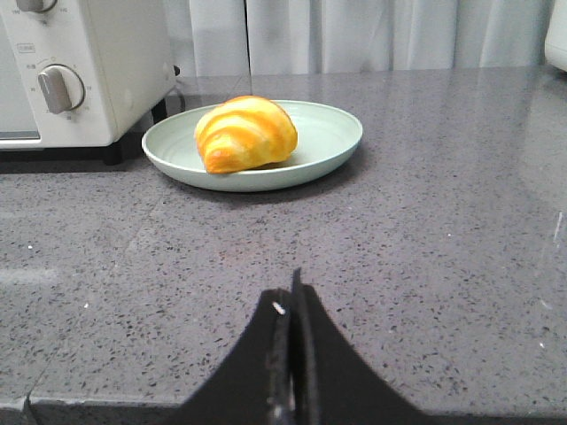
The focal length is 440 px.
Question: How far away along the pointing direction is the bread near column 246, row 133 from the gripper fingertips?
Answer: 8.5 inches

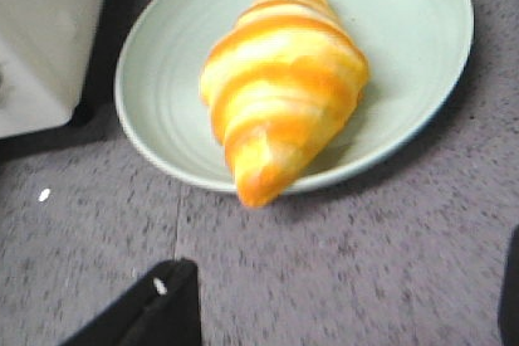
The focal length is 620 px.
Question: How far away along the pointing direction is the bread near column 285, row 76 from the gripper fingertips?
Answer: 6.6 inches

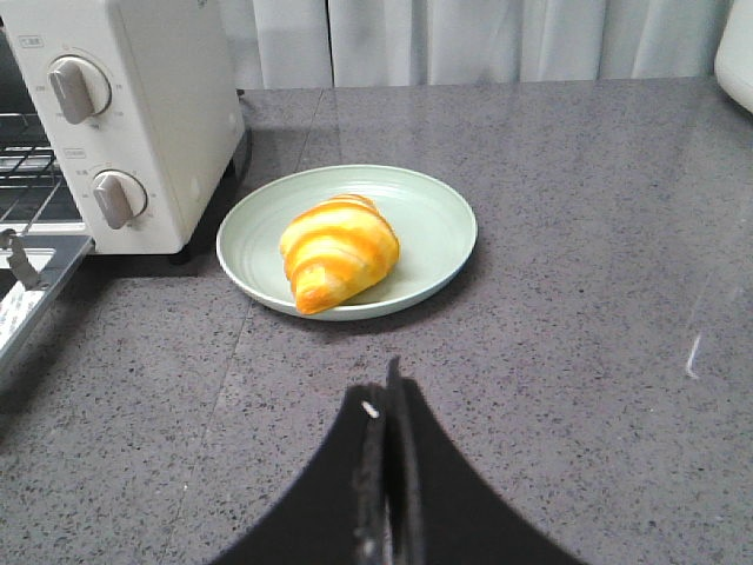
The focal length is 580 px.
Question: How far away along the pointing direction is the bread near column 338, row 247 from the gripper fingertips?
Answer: 9.9 inches

